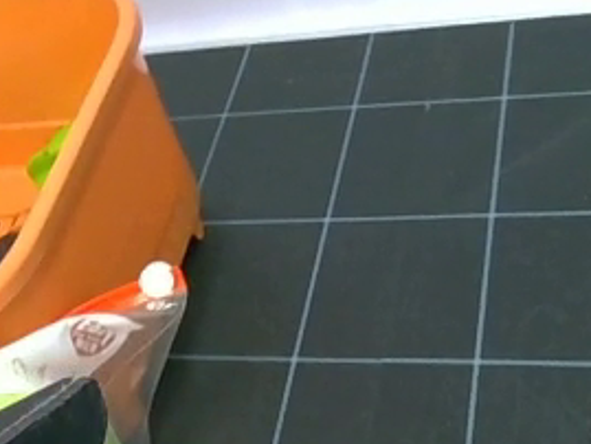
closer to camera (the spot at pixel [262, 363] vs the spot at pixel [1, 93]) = The spot at pixel [262, 363]
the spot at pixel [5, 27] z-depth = 56.5 cm
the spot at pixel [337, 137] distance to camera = 62.4 cm
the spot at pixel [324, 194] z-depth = 59.1 cm
